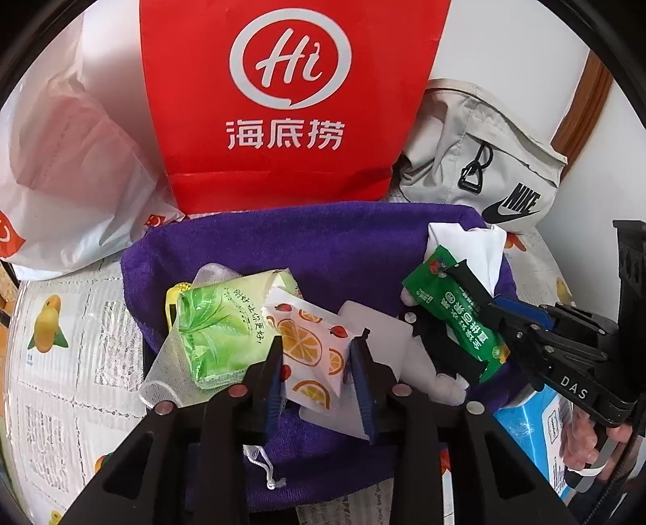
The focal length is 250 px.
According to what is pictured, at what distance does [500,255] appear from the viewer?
0.672ft

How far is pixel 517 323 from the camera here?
13.2 cm

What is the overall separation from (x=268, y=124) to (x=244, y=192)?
0.242ft

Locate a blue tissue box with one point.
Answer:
[537, 435]

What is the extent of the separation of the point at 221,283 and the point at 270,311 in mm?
35

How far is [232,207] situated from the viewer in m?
0.235

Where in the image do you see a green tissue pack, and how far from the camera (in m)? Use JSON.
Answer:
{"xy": [218, 327], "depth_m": 0.117}

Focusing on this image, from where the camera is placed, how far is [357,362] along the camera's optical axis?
3.93 inches

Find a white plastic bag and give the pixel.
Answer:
[68,173]

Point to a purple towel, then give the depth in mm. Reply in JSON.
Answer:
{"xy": [323, 246], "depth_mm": 224}

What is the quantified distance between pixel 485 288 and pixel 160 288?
0.276 meters

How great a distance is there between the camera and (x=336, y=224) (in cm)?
22.1

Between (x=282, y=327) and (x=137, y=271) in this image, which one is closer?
(x=282, y=327)

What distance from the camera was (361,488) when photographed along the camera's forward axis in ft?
0.346

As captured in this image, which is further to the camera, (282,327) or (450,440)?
(282,327)

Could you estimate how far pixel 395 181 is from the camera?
304 millimetres

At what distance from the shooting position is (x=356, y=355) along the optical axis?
103mm

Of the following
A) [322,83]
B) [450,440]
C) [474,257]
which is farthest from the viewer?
[474,257]

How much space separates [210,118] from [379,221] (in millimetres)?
179

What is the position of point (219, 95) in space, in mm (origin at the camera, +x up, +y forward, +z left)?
(137, 135, 73)

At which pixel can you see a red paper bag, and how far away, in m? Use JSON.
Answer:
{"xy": [282, 101], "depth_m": 0.149}

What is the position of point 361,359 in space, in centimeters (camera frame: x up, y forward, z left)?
(-3.3, 9.8, -1.8)
